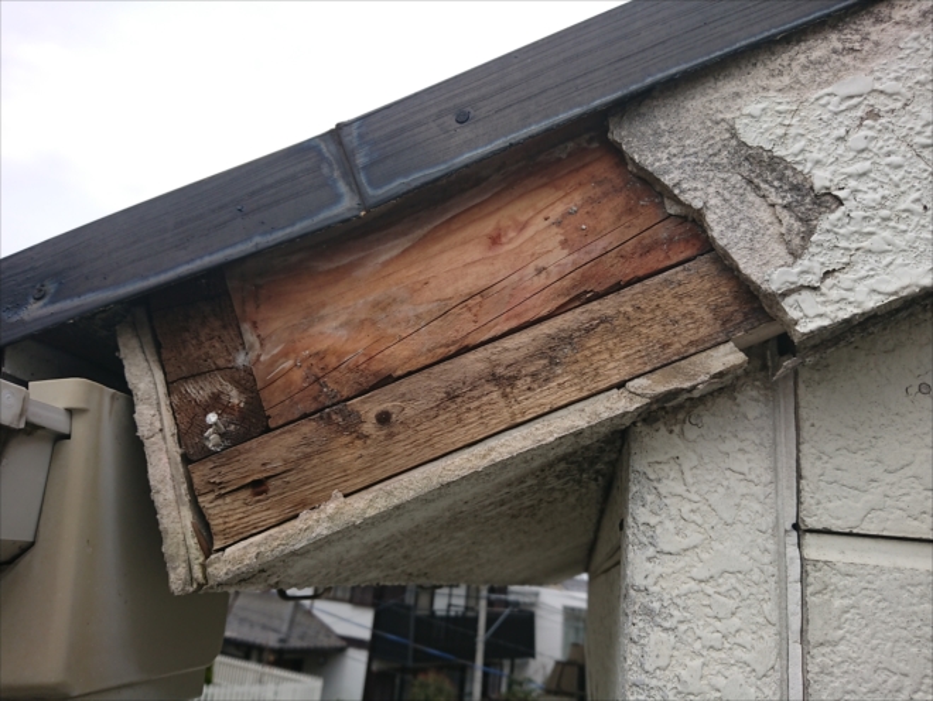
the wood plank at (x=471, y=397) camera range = 0.69 meters
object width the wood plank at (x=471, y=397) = 0.07 meters
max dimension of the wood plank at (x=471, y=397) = 0.49 meters
